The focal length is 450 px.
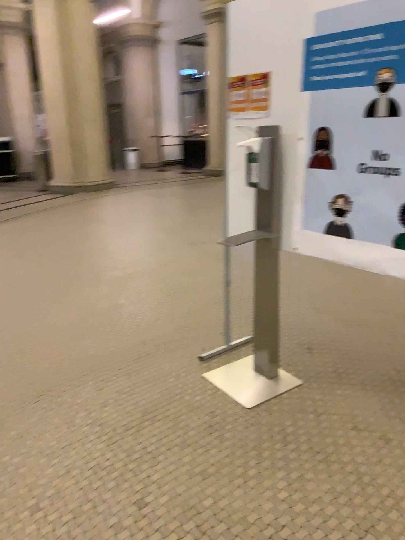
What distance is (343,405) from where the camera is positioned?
2.24 m

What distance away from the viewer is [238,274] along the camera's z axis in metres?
4.27

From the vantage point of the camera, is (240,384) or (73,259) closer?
(240,384)

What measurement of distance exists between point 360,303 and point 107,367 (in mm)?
2009

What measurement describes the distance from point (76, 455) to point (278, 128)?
1.74 metres

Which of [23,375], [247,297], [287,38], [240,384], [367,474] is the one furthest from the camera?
[247,297]

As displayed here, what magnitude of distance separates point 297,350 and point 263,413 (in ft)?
2.27

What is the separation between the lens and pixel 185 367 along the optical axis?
2643 millimetres

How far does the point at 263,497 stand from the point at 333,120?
60.9 inches

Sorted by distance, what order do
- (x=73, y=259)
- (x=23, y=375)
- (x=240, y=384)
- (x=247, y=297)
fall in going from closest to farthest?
(x=240, y=384)
(x=23, y=375)
(x=247, y=297)
(x=73, y=259)

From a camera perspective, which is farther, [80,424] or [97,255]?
[97,255]

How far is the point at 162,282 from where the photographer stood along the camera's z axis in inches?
159

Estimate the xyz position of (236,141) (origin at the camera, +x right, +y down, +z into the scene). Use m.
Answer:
(0.18, -0.65, 2.38)

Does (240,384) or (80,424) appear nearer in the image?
(80,424)

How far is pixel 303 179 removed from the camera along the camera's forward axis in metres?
2.09

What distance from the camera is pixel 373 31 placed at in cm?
171

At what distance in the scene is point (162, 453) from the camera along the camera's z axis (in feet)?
6.38

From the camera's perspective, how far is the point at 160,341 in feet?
9.73

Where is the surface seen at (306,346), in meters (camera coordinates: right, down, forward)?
(0.66, 0.52, 2.84)

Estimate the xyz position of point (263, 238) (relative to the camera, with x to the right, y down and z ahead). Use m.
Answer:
(0.31, -0.13, 2.24)

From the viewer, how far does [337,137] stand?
6.24 feet

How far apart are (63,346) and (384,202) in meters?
2.14

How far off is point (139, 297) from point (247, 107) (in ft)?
6.39
